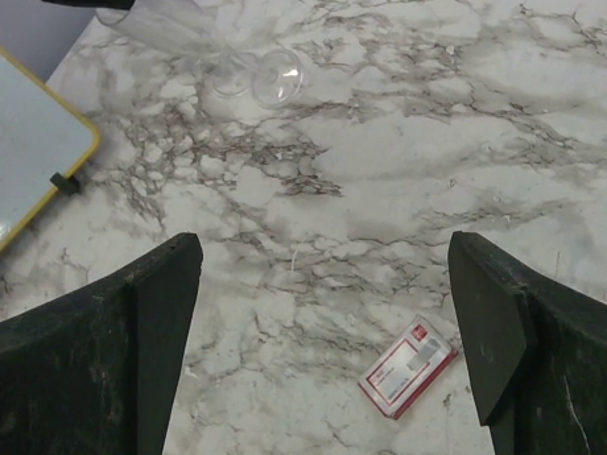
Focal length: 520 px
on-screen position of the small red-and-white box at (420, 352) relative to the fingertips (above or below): Below.
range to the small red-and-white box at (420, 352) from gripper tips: 26.5 cm.
